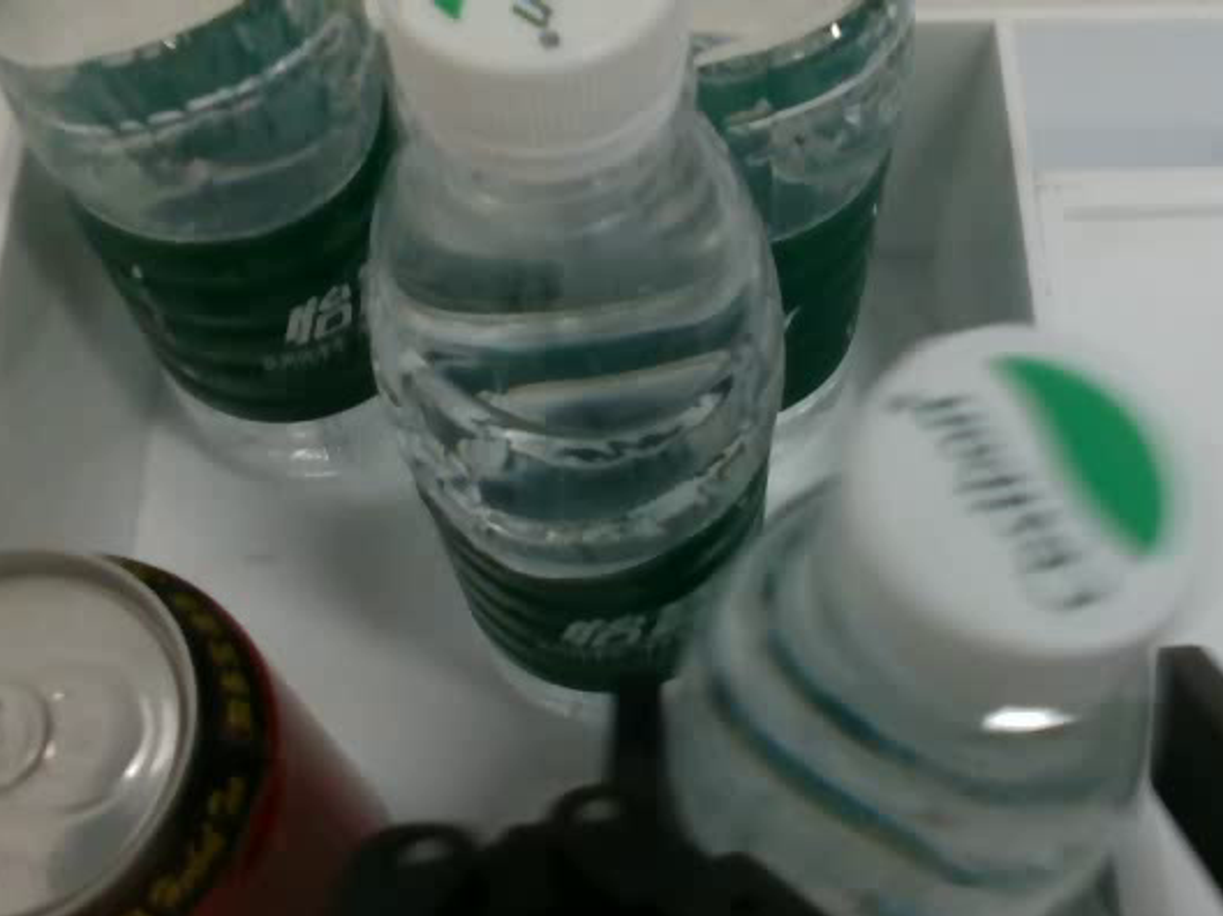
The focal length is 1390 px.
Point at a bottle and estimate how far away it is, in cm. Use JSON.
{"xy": [579, 306], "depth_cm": 16.8}
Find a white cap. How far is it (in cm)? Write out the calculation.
Pixel: (551, 91)
Endpoints: (401, 90), (683, 90)
Apparent size = 683 - 401 = 282 px
Real size ~ 2.9 cm
Distance = focal length * real size / apparent size = 1390 * 2.9 / 282 = 14.3 cm
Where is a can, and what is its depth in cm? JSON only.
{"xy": [162, 820], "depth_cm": 17.8}
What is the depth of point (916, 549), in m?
0.113
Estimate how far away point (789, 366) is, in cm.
27.3
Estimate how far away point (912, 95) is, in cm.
29.8
